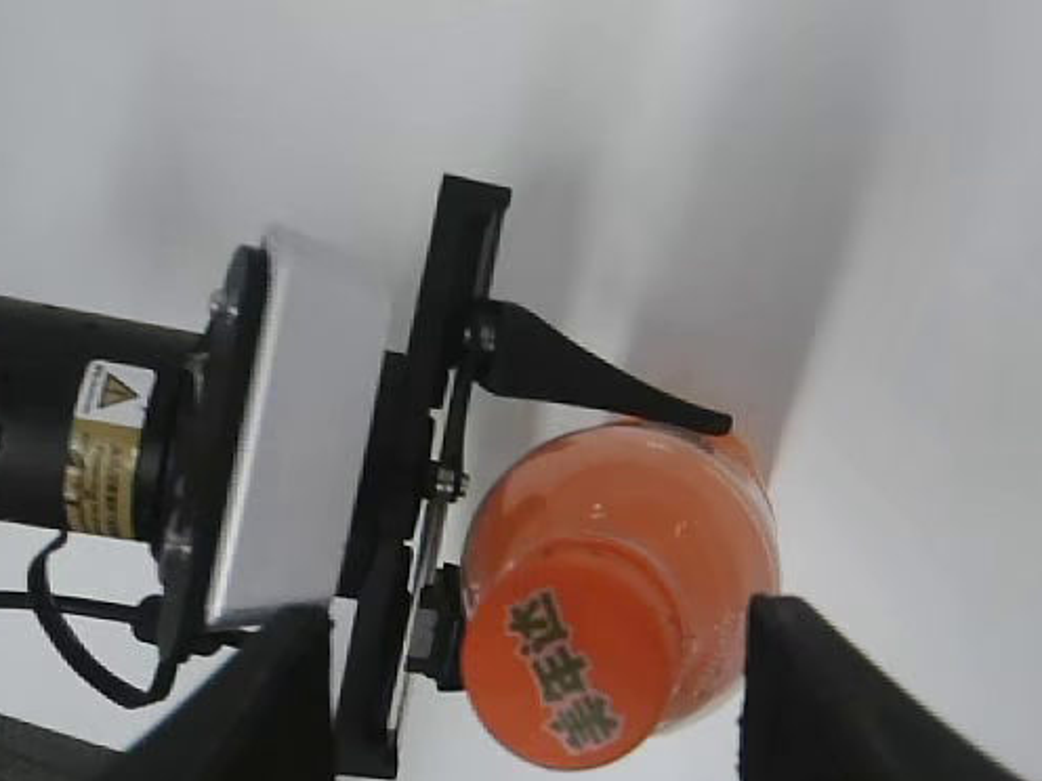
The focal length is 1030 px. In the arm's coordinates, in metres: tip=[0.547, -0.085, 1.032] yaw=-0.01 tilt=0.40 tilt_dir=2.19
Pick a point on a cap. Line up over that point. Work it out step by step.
Cap: pixel (568, 668)
Spot straight below the gripper: (572, 637)
Offset right in the picture ≈ 0.000 m
Offset up in the picture ≈ -0.004 m
Picture right, in the arm's axes = (cos(yaw), sin(yaw)) = (cos(-0.01), sin(-0.01)) = (1.000, -0.010)
Picture up, in the arm's axes = (-sin(yaw), cos(yaw)) = (0.010, 1.000)
Move = offset right · picture right + offset up · picture up = 0.000 · (1.000, -0.010) + (-0.004) · (0.010, 1.000) = (0.000, -0.004) m
New position = tip + move = (0.547, -0.085) + (0.000, -0.004) = (0.547, -0.089) m
Distance to move = √(0.000² + (-0.004)²) = 0.004 m
Lined up before moving (within 0.02 m)? 0.004 < 0.02, so yes
